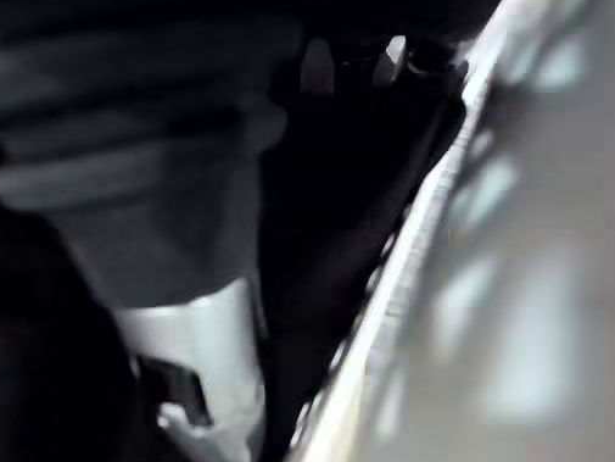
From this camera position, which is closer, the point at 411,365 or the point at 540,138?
the point at 540,138

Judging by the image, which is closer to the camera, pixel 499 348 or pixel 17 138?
pixel 17 138

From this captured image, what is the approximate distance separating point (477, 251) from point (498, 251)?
13 millimetres

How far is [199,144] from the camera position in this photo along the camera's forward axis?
54 mm

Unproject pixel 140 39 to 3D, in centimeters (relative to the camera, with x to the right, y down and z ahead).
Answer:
(-2.1, -2.5, 4.5)

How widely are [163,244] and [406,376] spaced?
0.230ft

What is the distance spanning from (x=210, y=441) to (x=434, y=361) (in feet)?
0.174

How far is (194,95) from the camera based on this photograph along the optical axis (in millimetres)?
53

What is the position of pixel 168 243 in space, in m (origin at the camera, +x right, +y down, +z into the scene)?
(-0.023, 0.002, 0.060)

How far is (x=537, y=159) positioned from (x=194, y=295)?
7.1cm

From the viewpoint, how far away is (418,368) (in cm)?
9.4

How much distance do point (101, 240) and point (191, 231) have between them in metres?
0.015

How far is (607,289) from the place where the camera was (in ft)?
0.183

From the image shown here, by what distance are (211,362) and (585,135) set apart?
7.8cm

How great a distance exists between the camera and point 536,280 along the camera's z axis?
0.062 metres

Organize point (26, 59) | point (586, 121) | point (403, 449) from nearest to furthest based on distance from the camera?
point (26, 59)
point (586, 121)
point (403, 449)

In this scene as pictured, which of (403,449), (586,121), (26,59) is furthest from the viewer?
(403,449)

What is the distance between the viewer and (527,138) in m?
0.079

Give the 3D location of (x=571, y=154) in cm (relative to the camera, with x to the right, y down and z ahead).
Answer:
(4.7, -1.4, 6.9)

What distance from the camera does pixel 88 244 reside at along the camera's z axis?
0.193 ft

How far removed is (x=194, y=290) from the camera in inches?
2.53

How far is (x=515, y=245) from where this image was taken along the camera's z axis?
0.068 m
